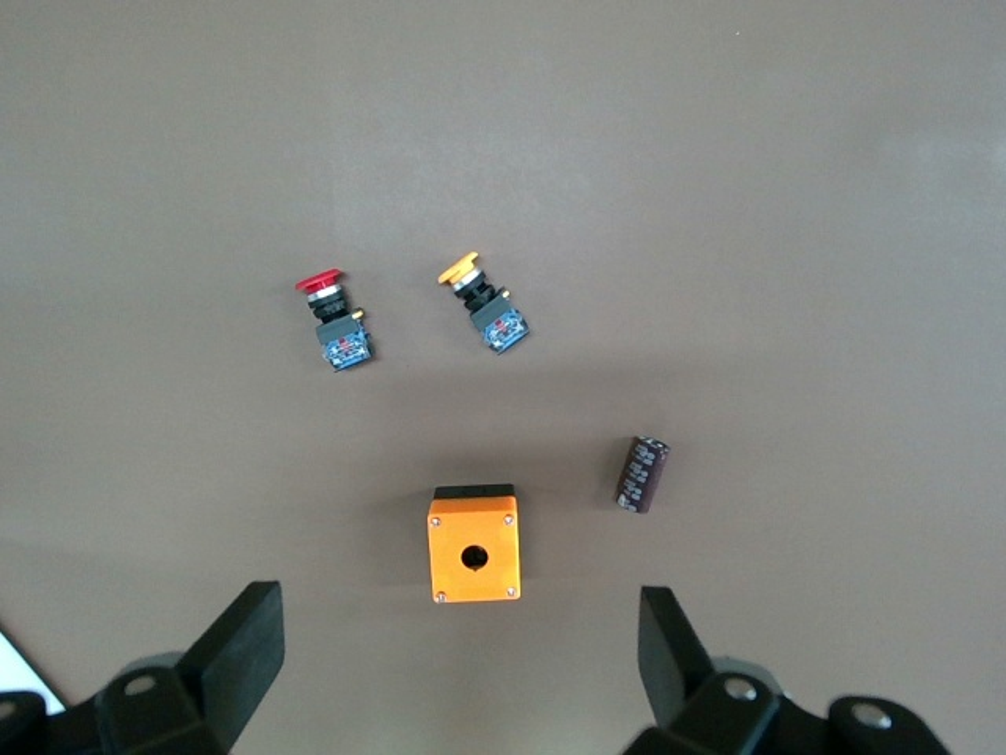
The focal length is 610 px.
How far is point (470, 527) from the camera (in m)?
0.49
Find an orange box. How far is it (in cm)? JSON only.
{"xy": [473, 518], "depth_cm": 48.9}
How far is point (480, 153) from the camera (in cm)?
49.2
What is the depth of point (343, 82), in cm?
48.0
